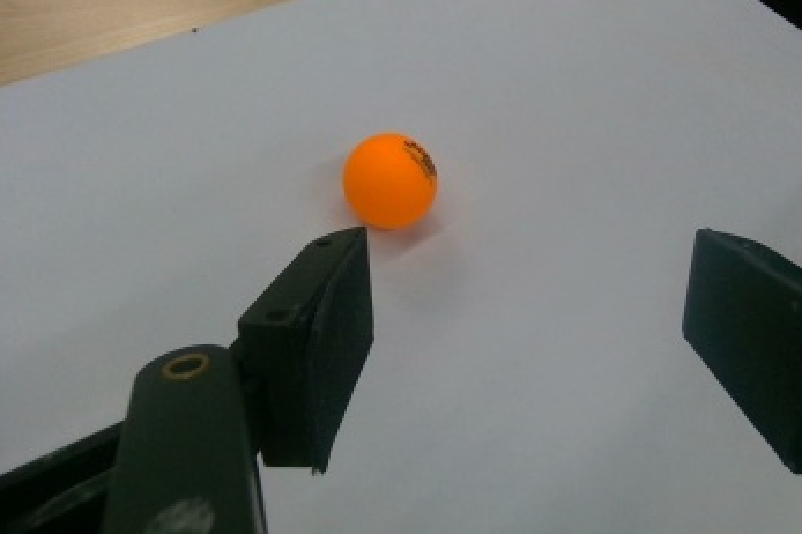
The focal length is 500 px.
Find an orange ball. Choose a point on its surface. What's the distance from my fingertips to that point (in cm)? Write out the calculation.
Where the fingertips would meet: pixel (524, 285), depth ≈ 11.2 cm
Orange ball: pixel (387, 174), depth ≈ 20.0 cm
Ahead = object depth - fingertip depth = 20.0 - 11.2 = 8.8 cm
Right of the fingertips ≈ -4.6 cm
Down from the fingertips ≈ -3.9 cm
Straight-line distance = √(ahead² + right² + down²) = √(8.8² + (-4.6)² + (-3.9)²) = 10.7 cm
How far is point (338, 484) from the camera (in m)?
0.170
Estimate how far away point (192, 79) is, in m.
0.246
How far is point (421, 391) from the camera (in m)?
0.193
